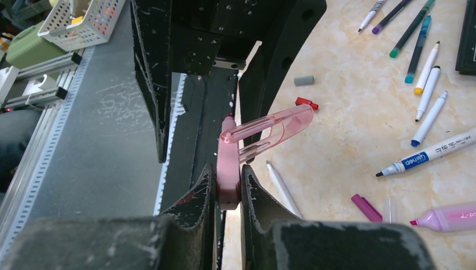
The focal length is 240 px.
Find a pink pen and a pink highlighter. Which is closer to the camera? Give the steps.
Pink pen: pixel (288, 122), depth ≈ 17.6 cm
Pink highlighter: pixel (450, 217), depth ≈ 25.1 cm
Comparison: 17.6 < 25.1
Closer: pink pen
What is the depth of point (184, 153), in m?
0.430
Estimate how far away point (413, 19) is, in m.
0.360
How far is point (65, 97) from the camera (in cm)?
67.0
